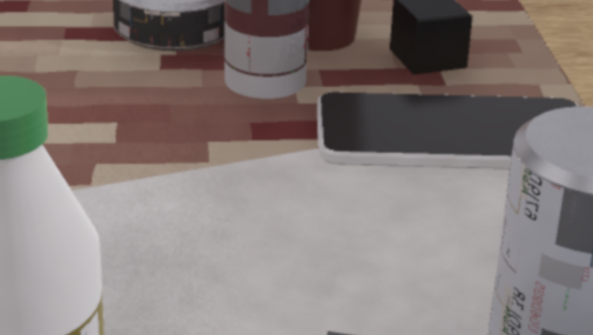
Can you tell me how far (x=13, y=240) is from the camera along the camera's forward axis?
36.4 cm

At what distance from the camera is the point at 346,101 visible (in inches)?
29.03

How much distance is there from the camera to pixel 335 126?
2.329 ft

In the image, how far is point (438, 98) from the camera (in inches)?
29.32

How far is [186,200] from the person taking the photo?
65.0 cm

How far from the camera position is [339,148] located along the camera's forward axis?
68.8 centimetres
